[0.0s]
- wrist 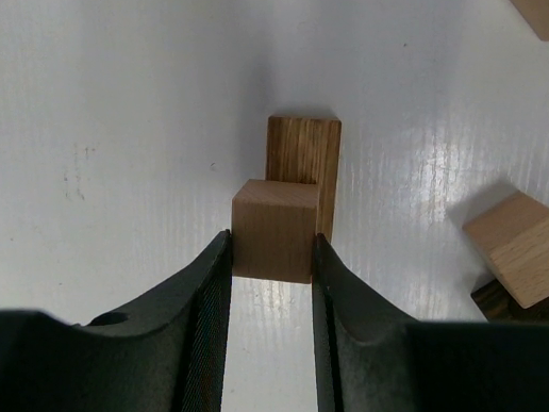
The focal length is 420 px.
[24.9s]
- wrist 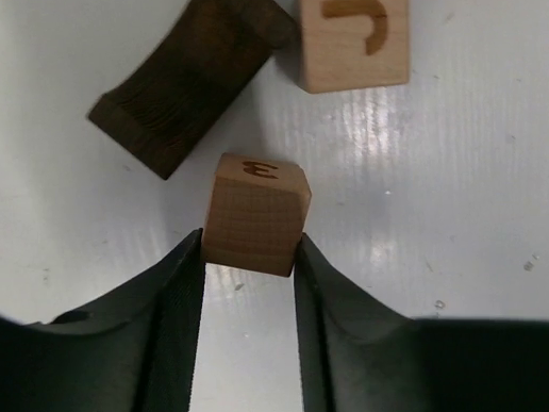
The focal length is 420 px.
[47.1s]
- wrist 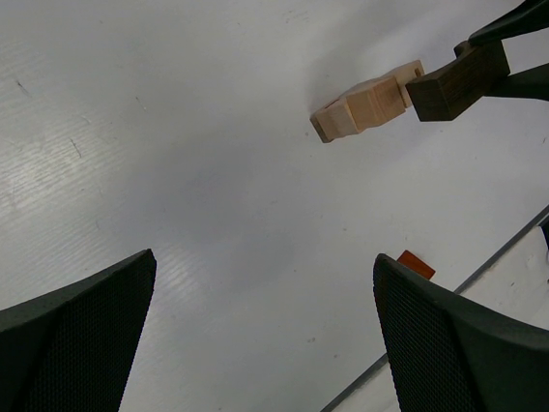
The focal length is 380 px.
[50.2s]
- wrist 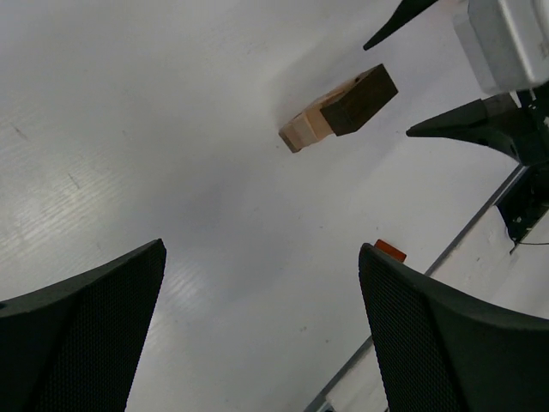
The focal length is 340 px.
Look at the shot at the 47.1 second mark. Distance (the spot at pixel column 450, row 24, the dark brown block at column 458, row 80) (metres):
0.27
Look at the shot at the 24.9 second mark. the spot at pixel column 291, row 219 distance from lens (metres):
0.13
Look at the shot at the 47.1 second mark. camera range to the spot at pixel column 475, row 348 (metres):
0.07
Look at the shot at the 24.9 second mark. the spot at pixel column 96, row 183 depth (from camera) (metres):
0.15
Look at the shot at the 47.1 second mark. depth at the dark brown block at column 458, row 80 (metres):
0.24
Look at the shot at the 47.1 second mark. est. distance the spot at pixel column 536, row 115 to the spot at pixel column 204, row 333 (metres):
0.52
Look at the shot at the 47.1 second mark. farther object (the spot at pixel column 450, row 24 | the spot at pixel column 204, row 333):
spot at pixel column 450, row 24
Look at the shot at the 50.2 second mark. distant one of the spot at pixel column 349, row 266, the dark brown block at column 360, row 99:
spot at pixel column 349, row 266
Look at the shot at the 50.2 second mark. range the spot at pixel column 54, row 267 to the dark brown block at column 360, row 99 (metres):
0.31
